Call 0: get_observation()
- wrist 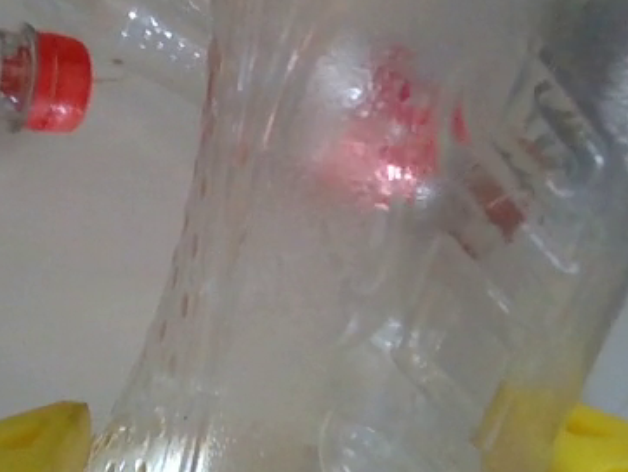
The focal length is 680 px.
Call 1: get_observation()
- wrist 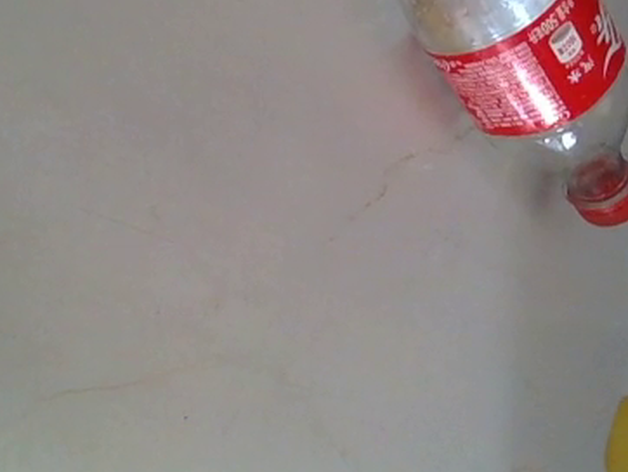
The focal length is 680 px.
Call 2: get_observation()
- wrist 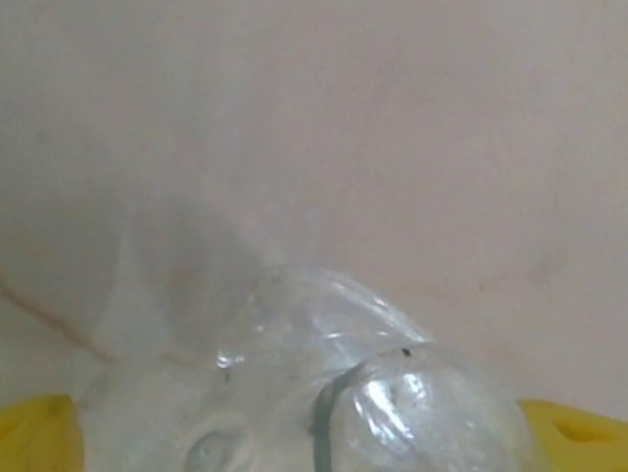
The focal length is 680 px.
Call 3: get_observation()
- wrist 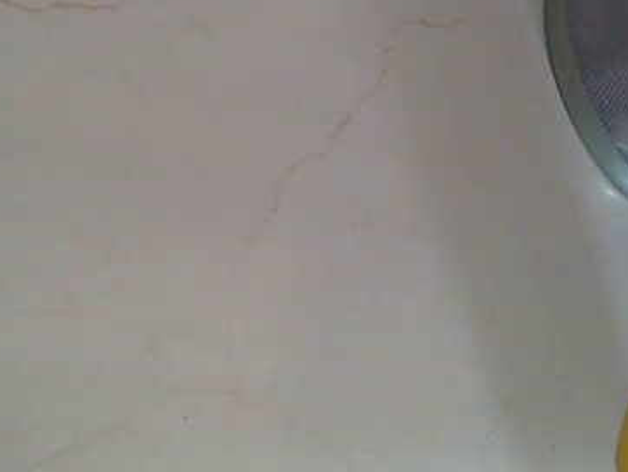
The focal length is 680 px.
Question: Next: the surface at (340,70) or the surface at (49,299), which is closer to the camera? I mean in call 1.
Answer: The surface at (49,299).

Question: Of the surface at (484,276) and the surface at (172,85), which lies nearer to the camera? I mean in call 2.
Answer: The surface at (172,85).

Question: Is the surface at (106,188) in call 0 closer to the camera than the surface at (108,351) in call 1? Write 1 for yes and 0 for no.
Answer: 0

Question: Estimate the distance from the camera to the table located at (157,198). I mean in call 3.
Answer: 0.263 m.

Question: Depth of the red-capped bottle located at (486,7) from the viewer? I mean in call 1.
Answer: 0.223 m.

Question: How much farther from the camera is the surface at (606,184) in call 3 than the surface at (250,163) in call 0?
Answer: 0.282 m.

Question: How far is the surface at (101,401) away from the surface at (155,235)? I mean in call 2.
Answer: 0.026 m.

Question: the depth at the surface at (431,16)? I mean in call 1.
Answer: 0.231 m.

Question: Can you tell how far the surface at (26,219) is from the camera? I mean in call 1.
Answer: 0.172 m.

